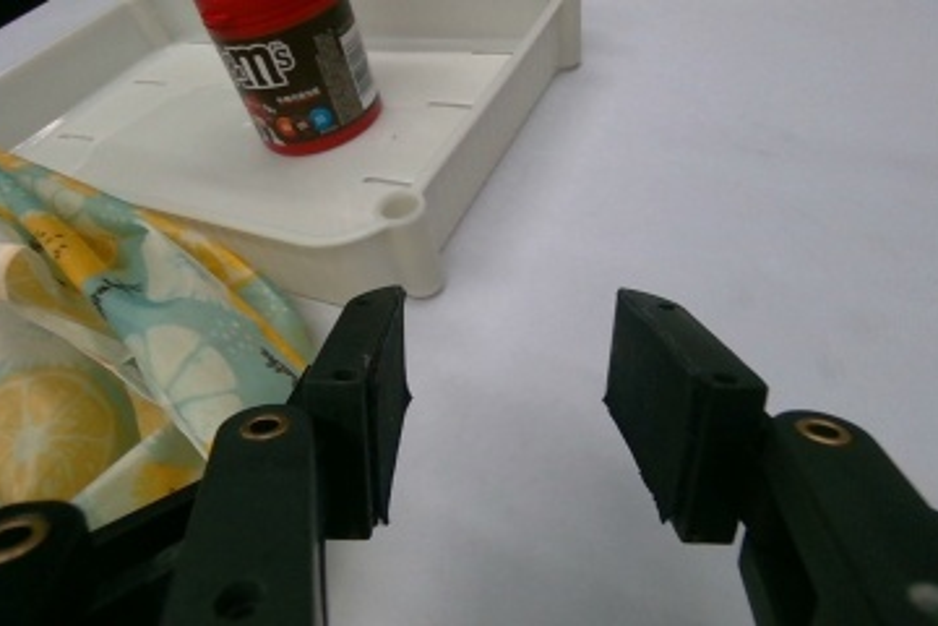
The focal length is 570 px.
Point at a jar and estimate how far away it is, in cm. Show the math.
Position in the image: (290, 66)
Opposite edges: (236, 84), (362, 42)
Size in pixels = √((362 - 236)² + (84 - 42)²) = 133 px
True size ≈ 6.0 cm
Depth = focal length × true size / size in pixels = 570 × 6.0 / 133 = 25.7 cm
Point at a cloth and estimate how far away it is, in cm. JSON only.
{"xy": [66, 353], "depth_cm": 16.2}
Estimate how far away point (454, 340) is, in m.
0.189
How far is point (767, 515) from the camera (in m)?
0.069
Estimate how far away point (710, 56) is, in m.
0.273
